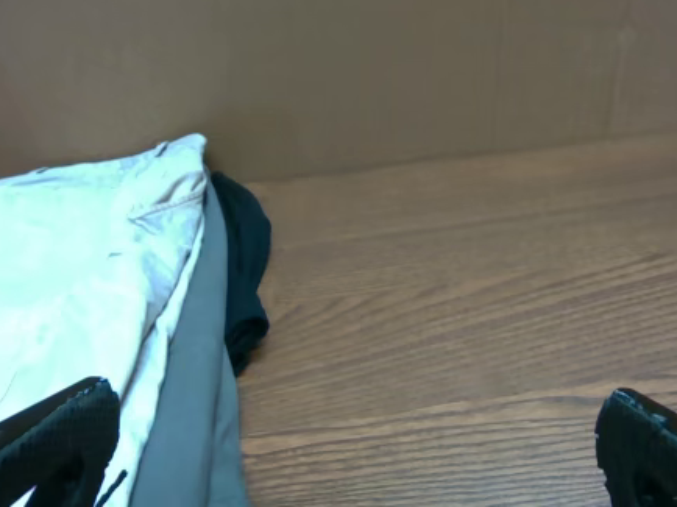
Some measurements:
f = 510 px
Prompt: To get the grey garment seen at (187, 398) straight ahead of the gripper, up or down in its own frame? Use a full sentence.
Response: In gripper coordinates, the vertical direction toward the grey garment seen at (187, 398) is down.

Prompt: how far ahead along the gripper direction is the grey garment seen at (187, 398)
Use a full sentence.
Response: Depth-wise, along the approach, the grey garment seen at (187, 398) lies in front of the fingers by 139 mm.

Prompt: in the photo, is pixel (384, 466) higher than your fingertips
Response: No.

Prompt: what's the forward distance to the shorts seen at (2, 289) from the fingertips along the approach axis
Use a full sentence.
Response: Looking down the gripper's axis, the fingertips are behind the shorts seen at (2, 289) by 233 mm.

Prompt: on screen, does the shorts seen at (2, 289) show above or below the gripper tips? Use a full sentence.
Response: The shorts seen at (2, 289) appears above the gripper tips in the photo.

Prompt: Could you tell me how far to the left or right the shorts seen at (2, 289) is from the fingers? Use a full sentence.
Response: The left-right offset of the shorts seen at (2, 289) with respect to the end effector is 259 mm to the left.

